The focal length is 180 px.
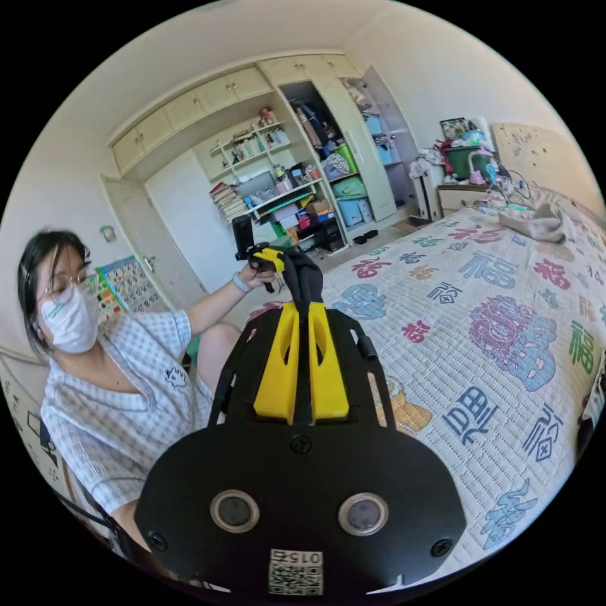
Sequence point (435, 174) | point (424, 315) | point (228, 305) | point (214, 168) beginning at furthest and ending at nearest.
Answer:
point (214, 168) → point (435, 174) → point (228, 305) → point (424, 315)

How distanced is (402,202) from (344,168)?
3.560ft

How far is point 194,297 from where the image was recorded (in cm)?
213.5

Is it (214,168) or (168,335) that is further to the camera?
(214,168)

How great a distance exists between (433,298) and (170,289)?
2.20m

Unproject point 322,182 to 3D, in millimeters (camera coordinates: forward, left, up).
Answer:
(1699, -232, 1374)

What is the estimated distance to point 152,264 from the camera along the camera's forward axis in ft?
4.78

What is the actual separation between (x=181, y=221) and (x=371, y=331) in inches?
107.78

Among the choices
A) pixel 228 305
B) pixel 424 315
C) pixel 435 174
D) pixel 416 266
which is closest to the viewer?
pixel 424 315

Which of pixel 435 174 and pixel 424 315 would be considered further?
pixel 435 174

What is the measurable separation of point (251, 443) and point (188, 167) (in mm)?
2908

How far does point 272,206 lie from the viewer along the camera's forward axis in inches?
71.29

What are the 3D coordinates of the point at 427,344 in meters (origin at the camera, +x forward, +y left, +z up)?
(0.236, -0.198, -0.061)

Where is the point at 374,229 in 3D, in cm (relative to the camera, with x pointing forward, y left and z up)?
(205.8, -93.5, 98.7)

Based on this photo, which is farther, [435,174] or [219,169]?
[219,169]

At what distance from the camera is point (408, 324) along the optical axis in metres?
0.28

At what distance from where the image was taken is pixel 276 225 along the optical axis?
2.05 metres

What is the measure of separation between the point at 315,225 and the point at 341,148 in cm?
101.1

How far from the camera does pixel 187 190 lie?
5.915 ft

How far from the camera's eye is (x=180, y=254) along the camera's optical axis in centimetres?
213.9

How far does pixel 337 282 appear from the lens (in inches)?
20.17

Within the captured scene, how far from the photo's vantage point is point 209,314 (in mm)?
506

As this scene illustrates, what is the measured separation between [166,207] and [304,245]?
6.828ft
